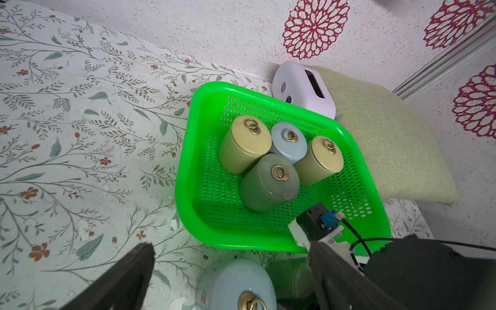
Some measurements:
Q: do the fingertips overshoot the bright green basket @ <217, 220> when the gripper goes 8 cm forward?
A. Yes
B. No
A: B
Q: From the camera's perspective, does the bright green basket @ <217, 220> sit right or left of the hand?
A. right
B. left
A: B
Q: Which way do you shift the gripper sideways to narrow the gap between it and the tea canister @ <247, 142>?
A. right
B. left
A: A
